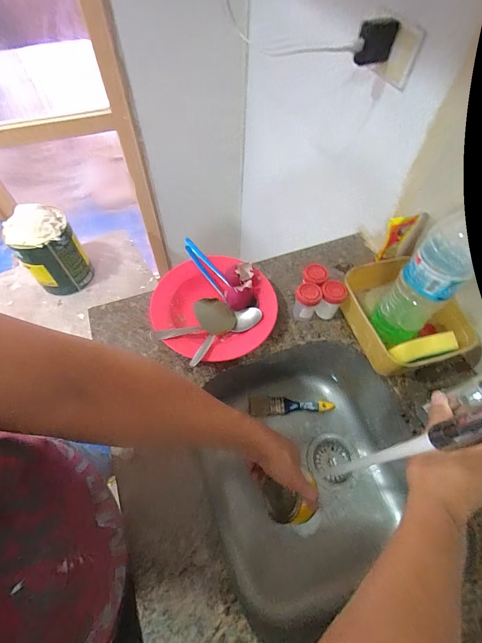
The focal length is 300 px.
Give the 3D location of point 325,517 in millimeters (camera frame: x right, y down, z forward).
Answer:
(161, 374, 575)

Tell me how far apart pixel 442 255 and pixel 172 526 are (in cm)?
49.8

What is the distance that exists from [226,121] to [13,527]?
3.796ft

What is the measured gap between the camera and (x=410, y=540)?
261 millimetres

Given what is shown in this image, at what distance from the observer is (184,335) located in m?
0.506

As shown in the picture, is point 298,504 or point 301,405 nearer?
point 298,504

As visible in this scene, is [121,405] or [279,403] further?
[279,403]

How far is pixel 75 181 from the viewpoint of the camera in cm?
177.2

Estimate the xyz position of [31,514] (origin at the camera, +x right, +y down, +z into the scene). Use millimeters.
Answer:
(-167, 154, 240)

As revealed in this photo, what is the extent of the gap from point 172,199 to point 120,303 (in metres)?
0.879

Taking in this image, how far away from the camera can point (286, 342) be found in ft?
1.766

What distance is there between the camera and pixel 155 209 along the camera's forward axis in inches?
51.90

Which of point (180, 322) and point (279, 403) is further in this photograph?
point (279, 403)

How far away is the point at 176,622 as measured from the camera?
345 millimetres

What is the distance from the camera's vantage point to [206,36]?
0.721 m

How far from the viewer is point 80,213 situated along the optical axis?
5.948 ft

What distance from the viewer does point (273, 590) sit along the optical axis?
0.526 metres

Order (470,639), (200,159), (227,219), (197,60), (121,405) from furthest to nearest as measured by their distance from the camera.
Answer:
(227,219) > (200,159) > (197,60) > (470,639) > (121,405)

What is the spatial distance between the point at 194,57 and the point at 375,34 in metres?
0.512

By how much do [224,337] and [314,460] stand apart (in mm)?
341

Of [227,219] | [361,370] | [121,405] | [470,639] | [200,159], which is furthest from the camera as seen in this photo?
[227,219]

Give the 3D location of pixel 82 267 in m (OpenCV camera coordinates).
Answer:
(-0.463, -0.158, 0.892)

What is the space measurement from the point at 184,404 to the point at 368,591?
8.83 inches
